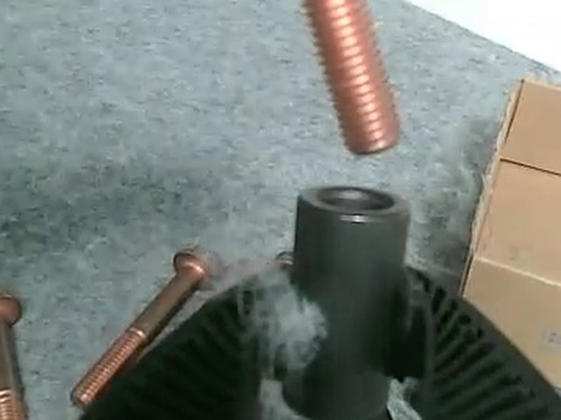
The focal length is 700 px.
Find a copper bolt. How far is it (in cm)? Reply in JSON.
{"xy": [194, 264], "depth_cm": 28.0}
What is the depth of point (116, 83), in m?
0.38
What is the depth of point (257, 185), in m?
0.33
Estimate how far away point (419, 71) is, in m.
0.44
